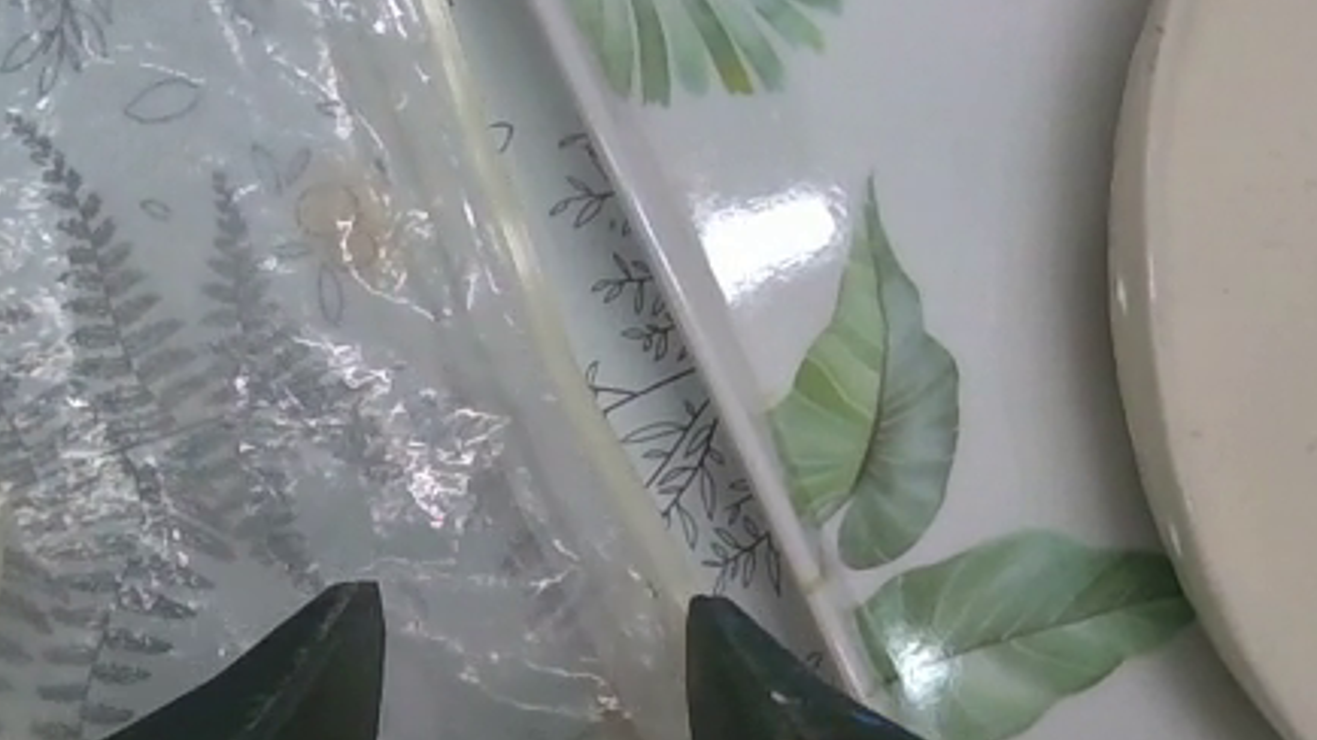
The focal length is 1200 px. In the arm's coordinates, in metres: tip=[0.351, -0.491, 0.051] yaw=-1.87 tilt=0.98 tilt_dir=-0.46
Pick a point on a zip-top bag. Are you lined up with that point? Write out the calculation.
Zip-top bag: at (141, 347)
Where the gripper would land if lowered straight down: (493, 615)
Offset right in the image ≈ -0.050 m
Offset up in the image ≈ 0.037 m
Image right, in the arm's axes = (cos(yaw), sin(yaw)) = (cos(-1.87), sin(-1.87)) = (-0.295, -0.956)
Image up, in the arm's axes = (-sin(yaw), cos(yaw)) = (0.956, -0.295)
Move = offset right × image right + offset up × image up = -0.050 × (-0.295, -0.956) + 0.037 × (0.956, -0.295) = (0.050, 0.037) m
Target = tip + move = (0.351, -0.491) + (0.050, 0.037) = (0.401, -0.454) m
Distance to move = √(0.050² + 0.037²) = 0.062 m
Lined up (within 0.02 m)? 0.062 ≥ 0.02, so no
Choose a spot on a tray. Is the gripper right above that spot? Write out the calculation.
Tray: at (990, 43)
Where the gripper would land if lowered straight down: (493, 615)
Offset right in the image ≈ 0.073 m
Offset up in the image ≈ 0.088 m
Image right, in the arm's axes = (cos(yaw), sin(yaw)) = (cos(-1.87), sin(-1.87)) = (-0.295, -0.956)
Image up, in the arm's axes = (-sin(yaw), cos(yaw)) = (0.956, -0.295)
Move = offset right × image right + offset up × image up = 0.073 × (-0.295, -0.956) + 0.088 × (0.956, -0.295) = (0.063, -0.096) m
Target = tip + move = (0.351, -0.491) + (0.063, -0.096) = (0.414, -0.587) m
Distance to move = √(0.063² + (-0.096)²) = 0.115 m
Lined up (within 0.02 m)? 0.115 ≥ 0.02, so no
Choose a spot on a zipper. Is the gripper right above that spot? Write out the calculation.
Zipper: at (499, 195)
Where the gripper would land if lowered straight down: (493, 615)
Offset right in the image ≈ -0.001 m
Offset up in the image ≈ 0.061 m
Image right, in the arm's axes = (cos(yaw), sin(yaw)) = (cos(-1.87), sin(-1.87)) = (-0.295, -0.956)
Image up, in the arm's axes = (-sin(yaw), cos(yaw)) = (0.956, -0.295)
Move = offset right × image right + offset up × image up = -0.001 × (-0.295, -0.956) + 0.061 × (0.956, -0.295) = (0.059, -0.017) m
Target = tip + move = (0.351, -0.491) + (0.059, -0.017) = (0.410, -0.508) m
Distance to move = √(0.059² + (-0.017)²) = 0.061 m
Lined up (within 0.02 m)? 0.061 ≥ 0.02, so no
